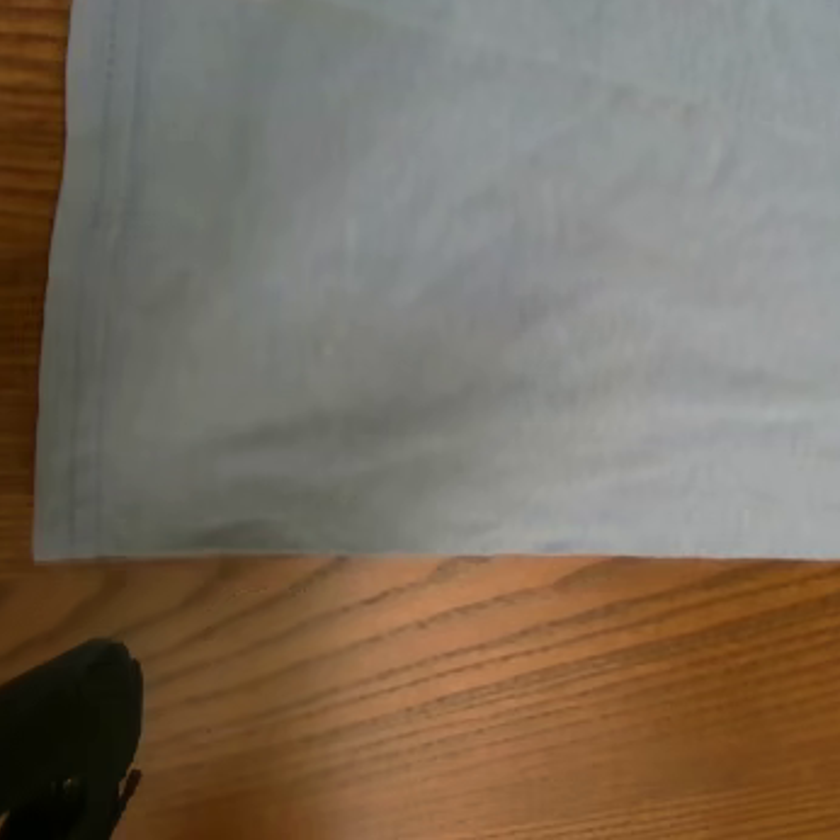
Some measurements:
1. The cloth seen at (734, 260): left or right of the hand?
My answer: right.
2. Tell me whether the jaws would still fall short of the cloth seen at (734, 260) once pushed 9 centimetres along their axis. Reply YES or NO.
YES.
